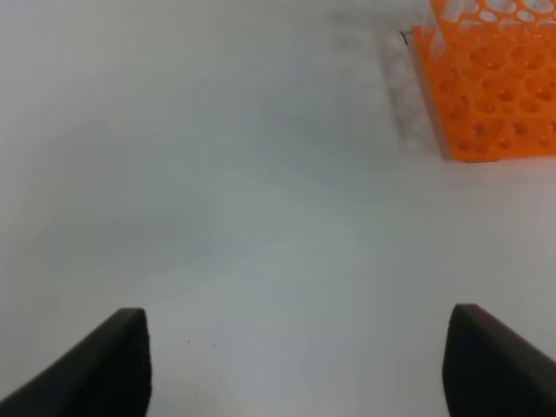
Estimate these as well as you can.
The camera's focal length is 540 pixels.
estimated depth of the point at <86, 160> = 44cm
depth of the point at <456, 396> = 12cm
Distance (the point at <418, 378>, the point at <252, 130>) = 24cm
the point at <321, 358> depth from viewpoint = 35cm
depth at the point at <219, 374> = 34cm
the point at <418, 378> camera distance = 34cm
sensor-to-point at <252, 130> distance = 46cm
direct distance the point at <456, 396>–the point at <214, 394> = 24cm
